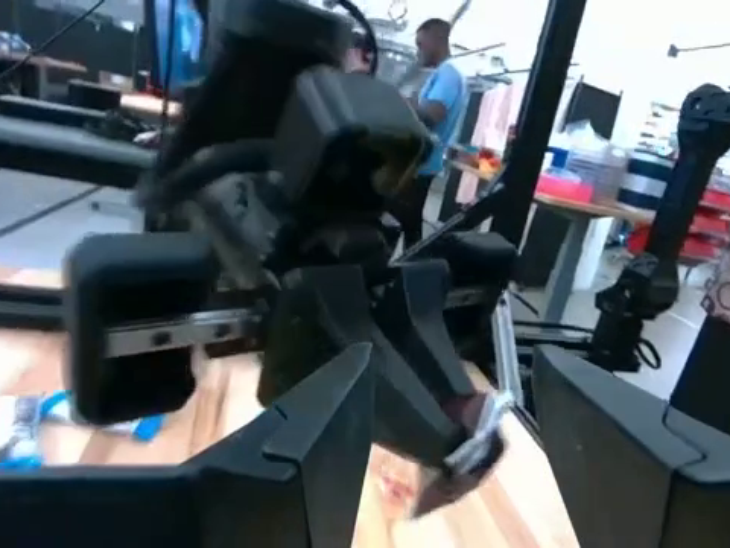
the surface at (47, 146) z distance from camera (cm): 84.0
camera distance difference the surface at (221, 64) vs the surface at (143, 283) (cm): 6.8
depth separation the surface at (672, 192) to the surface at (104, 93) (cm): 47.4
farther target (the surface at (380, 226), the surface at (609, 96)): surface at (609, 96)
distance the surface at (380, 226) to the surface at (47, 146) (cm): 83.2
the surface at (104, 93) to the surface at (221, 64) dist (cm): 112.4
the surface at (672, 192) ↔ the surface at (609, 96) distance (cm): 263.0
